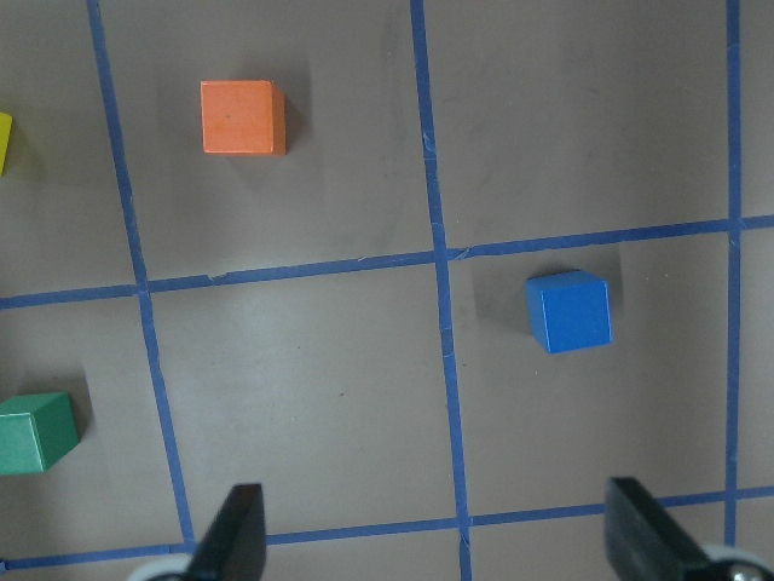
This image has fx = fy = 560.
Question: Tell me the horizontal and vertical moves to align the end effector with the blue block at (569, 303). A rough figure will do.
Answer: Just 5 inches to the right and 1 inch up.

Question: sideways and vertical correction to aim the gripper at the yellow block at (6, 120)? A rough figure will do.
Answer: Just 12 inches to the left and 6 inches up.

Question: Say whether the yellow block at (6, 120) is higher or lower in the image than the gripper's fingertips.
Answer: In the image, the yellow block at (6, 120) appears higher than the gripper's fingertips.

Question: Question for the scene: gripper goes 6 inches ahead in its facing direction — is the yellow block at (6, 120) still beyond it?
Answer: yes

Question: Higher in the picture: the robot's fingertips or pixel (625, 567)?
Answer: In the picture, the robot's fingertips appear higher than pixel (625, 567).

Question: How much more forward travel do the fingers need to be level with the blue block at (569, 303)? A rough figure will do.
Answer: The blue block at (569, 303) is 10 inches ahead.

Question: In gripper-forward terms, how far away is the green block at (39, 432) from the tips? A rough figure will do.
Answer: The green block at (39, 432) is 11 inches ahead.

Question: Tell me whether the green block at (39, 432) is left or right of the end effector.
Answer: Left, as far as I can tell.

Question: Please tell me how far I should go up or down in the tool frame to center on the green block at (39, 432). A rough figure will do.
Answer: The TCP, moving up or down in gripper coordinates to center on the green block at (39, 432), needs to go 3 inches down.

